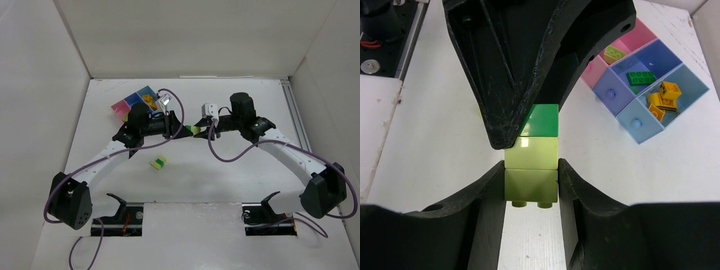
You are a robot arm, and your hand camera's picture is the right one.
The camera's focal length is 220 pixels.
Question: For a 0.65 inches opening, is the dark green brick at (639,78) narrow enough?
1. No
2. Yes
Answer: 1

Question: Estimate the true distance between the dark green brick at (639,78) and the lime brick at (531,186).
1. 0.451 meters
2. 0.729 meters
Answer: 1

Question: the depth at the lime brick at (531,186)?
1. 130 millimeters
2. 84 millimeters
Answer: 1

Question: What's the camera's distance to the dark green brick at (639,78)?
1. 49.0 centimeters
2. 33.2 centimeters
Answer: 1

